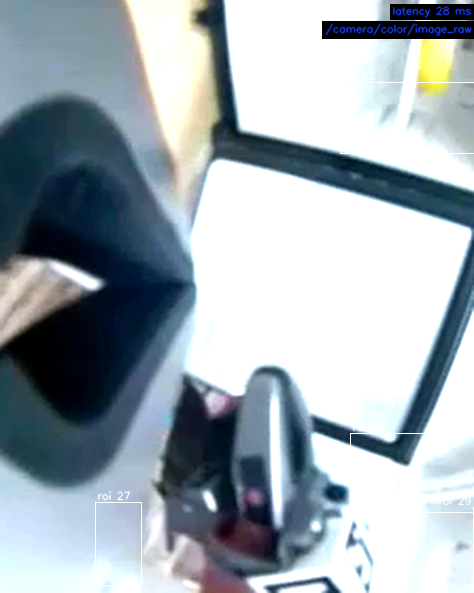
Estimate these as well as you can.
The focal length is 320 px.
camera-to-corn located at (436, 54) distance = 285 millimetres.
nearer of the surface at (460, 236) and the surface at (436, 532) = The surface at (460, 236).
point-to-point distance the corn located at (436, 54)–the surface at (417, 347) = 402 millimetres.
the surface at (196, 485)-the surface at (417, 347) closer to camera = The surface at (196, 485).
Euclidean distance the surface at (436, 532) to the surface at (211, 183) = 5462 millimetres.
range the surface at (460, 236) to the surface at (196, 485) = 397 millimetres.
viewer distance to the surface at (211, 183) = 462 millimetres.
